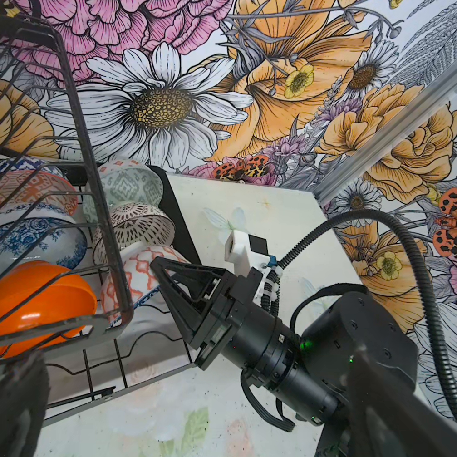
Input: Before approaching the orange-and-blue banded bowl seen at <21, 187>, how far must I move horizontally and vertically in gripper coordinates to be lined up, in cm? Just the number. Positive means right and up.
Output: (-18.9, -4.7)
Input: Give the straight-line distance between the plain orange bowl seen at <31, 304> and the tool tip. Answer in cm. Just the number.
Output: 24.7
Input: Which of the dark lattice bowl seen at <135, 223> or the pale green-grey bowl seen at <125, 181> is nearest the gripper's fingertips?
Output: dark lattice bowl
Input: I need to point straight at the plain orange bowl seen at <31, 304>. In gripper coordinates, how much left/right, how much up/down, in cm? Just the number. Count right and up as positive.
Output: (-15.7, -12.0)
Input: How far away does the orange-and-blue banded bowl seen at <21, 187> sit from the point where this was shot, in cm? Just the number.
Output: 32.3
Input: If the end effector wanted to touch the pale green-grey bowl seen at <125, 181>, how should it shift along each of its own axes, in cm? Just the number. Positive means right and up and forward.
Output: (-10.5, -8.2, 32.7)
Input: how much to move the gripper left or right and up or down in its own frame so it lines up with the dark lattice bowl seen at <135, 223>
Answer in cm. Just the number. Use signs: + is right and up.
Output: (-8.1, -10.8)
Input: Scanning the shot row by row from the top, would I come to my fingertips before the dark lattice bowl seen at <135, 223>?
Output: no
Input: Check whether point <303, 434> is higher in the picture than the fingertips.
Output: no
